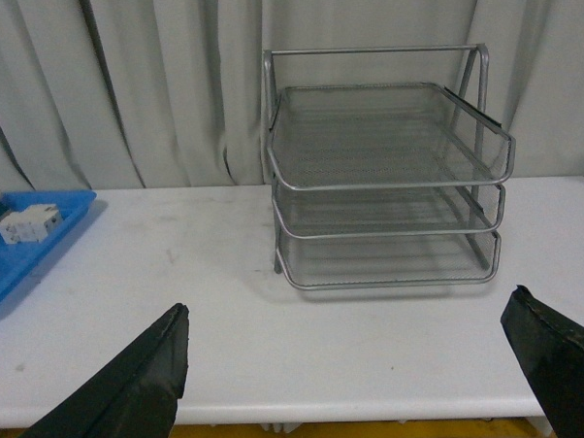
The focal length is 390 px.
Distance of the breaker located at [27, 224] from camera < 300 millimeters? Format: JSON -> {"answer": false}
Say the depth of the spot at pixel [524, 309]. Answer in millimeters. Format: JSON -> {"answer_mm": 91}
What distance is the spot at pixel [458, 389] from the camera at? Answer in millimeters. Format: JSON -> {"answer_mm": 363}
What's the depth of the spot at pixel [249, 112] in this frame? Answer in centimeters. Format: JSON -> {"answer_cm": 65.3}
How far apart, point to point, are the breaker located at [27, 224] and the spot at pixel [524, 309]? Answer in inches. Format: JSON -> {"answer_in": 26.7}
